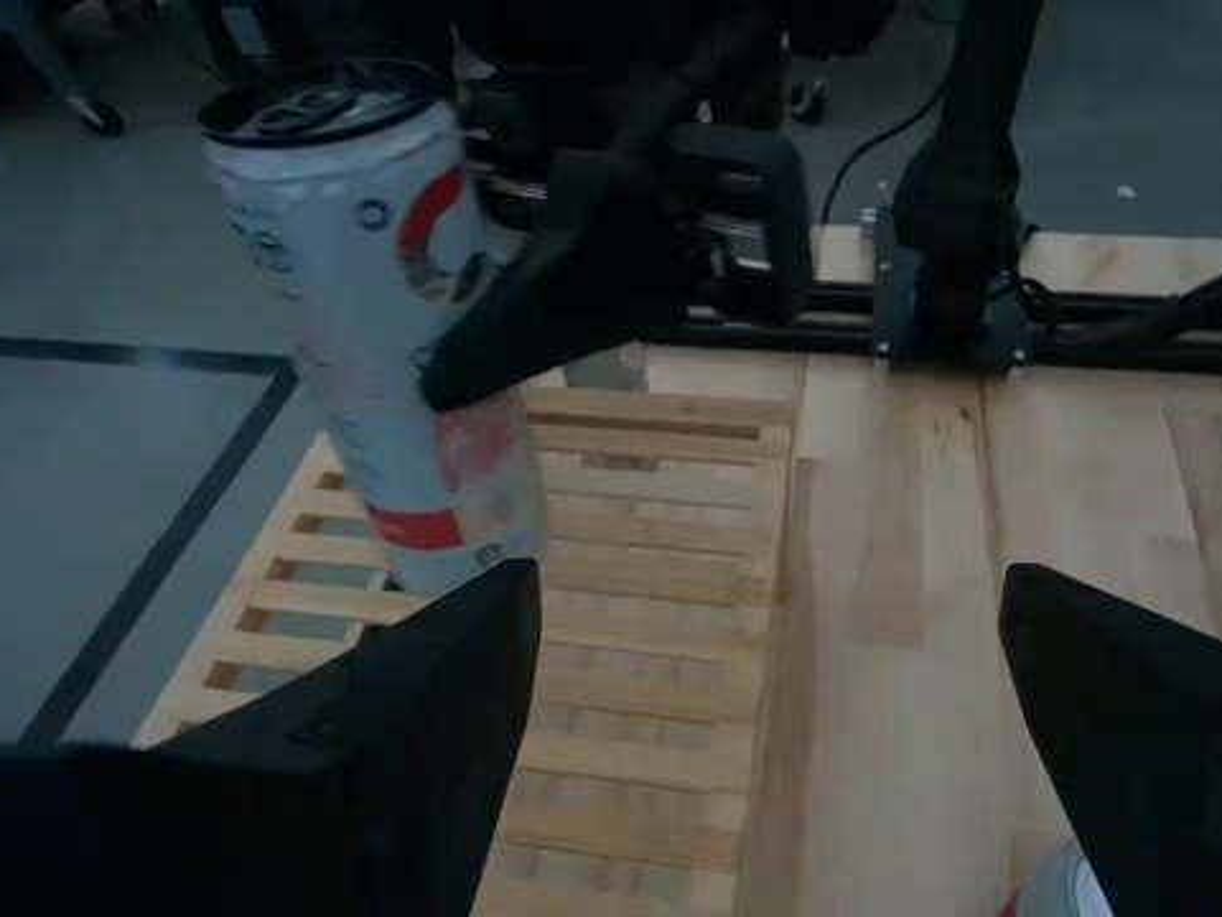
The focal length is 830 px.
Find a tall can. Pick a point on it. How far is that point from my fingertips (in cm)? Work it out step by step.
Where the fingertips would meet: pixel (792, 611), depth ≈ 11.0 cm
Tall can: pixel (334, 138), depth ≈ 17.1 cm
Forward = object depth - fingertip depth = 17.1 - 11.0 = 6.1 cm
Right of the fingertips ≈ -9.0 cm
Down from the fingertips ≈ -8.8 cm
Total distance = sqrt(forward^2 + right^2 + down^2) = sqrt(6.1^2 + (-9.0)^2 + (-8.8)^2) = 14.0 cm
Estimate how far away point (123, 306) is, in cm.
231.8
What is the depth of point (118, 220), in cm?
263.9
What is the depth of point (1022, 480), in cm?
60.9
